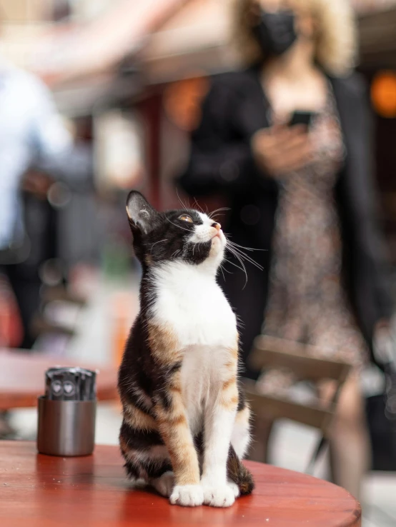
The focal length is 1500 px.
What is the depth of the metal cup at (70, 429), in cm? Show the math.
Endpoints: (67, 400), (67, 456)
Physical size: about 10.8 cm
Size in the image = 456 - 400 = 56 px
Distance = focal length * physical size / size in the image = 1500 * 10.8 / 56 = 289.3 cm
